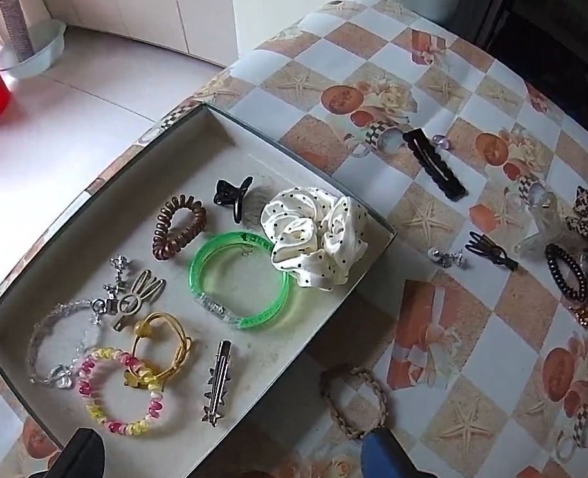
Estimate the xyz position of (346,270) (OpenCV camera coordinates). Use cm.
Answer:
(3.8, 2.2, 28.6)

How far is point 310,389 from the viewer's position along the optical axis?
282 millimetres

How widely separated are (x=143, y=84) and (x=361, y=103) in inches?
40.61

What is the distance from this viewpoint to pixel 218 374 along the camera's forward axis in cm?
27.1

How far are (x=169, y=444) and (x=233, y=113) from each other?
0.316 metres

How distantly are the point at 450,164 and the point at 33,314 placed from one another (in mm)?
425

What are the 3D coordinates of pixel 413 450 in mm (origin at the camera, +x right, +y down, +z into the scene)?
(99, 155, 266)

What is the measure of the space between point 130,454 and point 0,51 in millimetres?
1768

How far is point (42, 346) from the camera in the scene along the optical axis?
0.273m

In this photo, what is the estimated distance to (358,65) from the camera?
449 millimetres

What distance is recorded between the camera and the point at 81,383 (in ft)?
0.844

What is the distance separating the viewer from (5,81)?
124.0 centimetres

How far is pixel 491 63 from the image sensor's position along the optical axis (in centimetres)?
50.2

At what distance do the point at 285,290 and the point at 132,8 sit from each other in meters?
1.232

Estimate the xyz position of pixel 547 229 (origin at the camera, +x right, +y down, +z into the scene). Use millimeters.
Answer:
(255, -25, 342)

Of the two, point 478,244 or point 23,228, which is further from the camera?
point 23,228

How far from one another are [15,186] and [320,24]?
1045mm

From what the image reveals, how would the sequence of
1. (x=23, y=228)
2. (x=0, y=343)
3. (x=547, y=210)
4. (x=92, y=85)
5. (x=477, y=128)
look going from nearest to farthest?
(x=0, y=343) < (x=547, y=210) < (x=477, y=128) < (x=23, y=228) < (x=92, y=85)

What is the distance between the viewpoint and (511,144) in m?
0.421

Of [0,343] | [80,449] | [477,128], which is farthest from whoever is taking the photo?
[477,128]

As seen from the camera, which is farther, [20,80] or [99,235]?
[20,80]

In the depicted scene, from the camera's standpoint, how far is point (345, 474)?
0.255 m

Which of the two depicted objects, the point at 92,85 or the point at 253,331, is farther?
the point at 92,85
